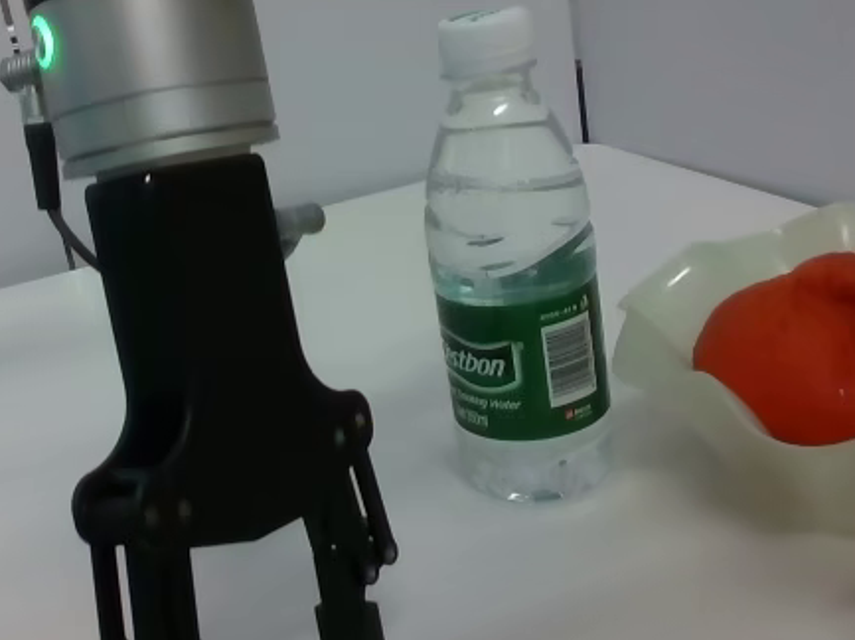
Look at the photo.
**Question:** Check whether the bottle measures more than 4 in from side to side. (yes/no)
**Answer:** No.

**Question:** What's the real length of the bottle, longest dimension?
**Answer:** 7.0 in.

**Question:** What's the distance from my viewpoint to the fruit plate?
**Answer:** 19.3 in.

